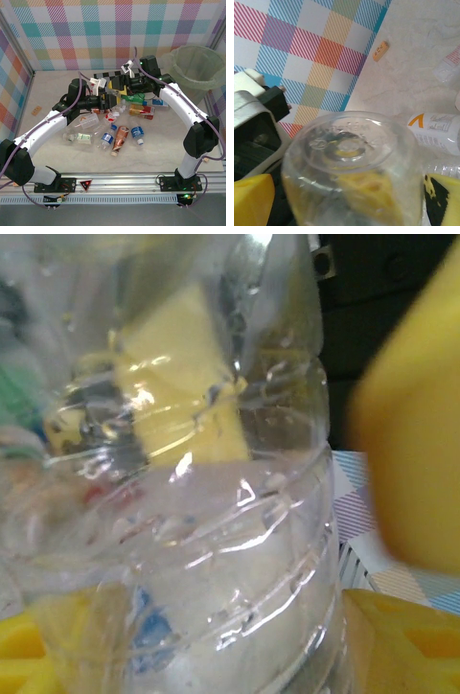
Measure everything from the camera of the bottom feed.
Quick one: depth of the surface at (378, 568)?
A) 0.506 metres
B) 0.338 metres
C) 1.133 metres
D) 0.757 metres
D)
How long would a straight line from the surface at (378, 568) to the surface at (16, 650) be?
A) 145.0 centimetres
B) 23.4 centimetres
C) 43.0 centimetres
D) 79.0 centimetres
D)
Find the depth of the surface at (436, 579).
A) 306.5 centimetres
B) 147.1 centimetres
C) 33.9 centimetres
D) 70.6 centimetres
D)
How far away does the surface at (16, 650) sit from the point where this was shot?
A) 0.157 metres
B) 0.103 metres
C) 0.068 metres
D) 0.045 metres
C)
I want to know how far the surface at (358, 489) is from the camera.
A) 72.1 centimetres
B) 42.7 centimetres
A)
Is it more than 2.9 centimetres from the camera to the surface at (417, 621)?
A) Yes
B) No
A)
